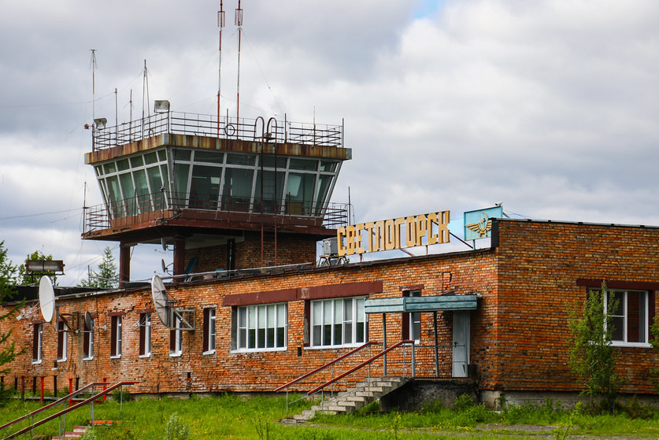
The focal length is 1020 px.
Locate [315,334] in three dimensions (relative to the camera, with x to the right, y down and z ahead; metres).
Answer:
(-0.50, 4.00, 35.63)

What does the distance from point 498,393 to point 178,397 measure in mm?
16176

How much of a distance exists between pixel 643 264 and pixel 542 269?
126 inches

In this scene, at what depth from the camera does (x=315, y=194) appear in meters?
53.6

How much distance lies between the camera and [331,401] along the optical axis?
29.9m

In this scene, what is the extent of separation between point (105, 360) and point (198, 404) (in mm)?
11114

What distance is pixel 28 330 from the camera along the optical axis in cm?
5243

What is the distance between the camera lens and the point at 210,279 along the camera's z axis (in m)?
41.3

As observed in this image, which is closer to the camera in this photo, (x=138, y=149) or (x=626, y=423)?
(x=626, y=423)

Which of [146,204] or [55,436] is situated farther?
[146,204]

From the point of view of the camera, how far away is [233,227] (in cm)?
5117

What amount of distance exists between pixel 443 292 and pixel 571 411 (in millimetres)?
5207

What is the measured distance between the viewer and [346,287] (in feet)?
113

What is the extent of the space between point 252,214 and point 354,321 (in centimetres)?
1861

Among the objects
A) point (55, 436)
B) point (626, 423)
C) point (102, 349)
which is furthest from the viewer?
point (102, 349)

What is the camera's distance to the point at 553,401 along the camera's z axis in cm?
2882

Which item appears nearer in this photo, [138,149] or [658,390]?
[658,390]

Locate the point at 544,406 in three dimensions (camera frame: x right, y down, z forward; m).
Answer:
(6.06, 5.26, 28.63)

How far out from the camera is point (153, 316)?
42.7m

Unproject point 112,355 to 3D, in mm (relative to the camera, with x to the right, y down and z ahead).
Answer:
(-9698, 6066, 45476)

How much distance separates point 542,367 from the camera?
29.1 meters

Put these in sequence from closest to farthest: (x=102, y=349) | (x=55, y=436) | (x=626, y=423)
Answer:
(x=626, y=423) → (x=55, y=436) → (x=102, y=349)

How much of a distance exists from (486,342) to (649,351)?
192 inches
